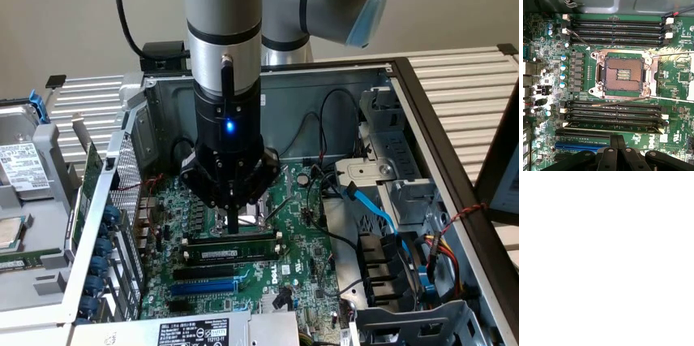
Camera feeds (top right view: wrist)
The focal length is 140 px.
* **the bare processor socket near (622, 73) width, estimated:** 57 millimetres
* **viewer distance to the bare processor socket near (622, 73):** 215 millimetres
